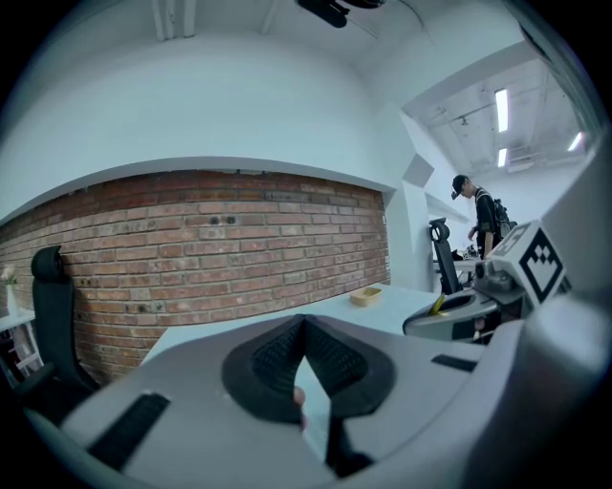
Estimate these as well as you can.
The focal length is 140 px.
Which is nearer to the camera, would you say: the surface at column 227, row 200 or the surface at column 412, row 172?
the surface at column 227, row 200
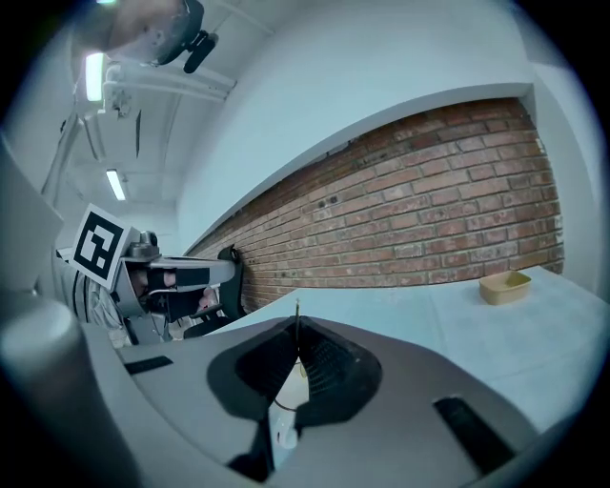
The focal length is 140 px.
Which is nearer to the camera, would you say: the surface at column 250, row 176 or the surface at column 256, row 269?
the surface at column 250, row 176
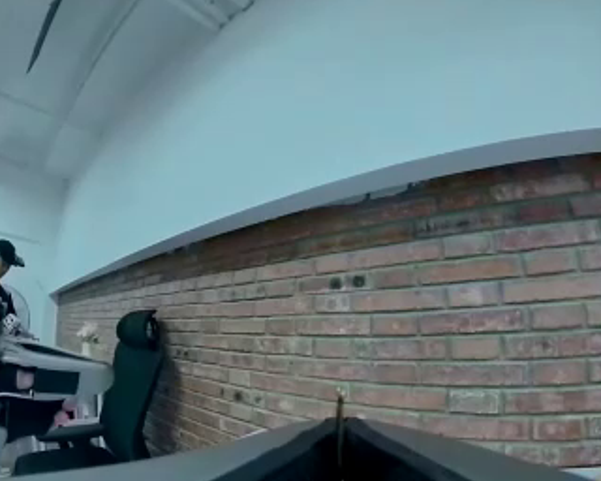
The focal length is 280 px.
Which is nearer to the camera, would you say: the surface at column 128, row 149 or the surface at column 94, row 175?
the surface at column 128, row 149
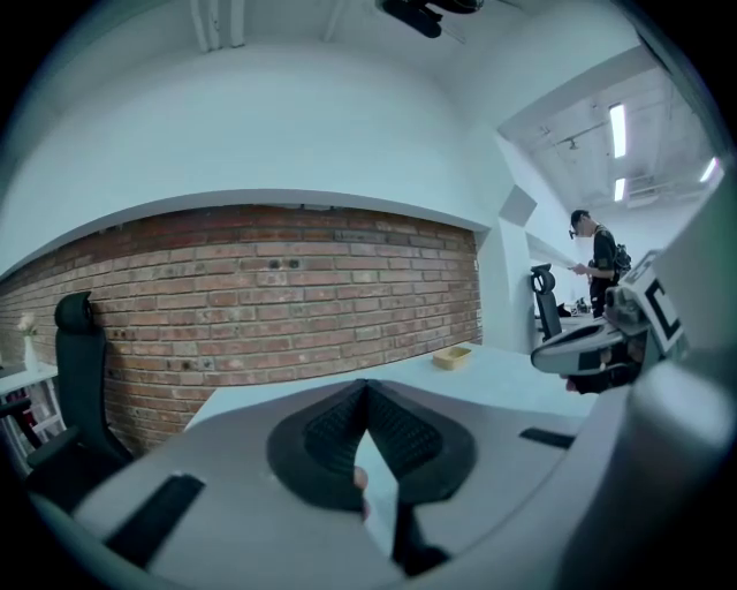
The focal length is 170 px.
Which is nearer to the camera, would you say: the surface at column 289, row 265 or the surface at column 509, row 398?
the surface at column 509, row 398
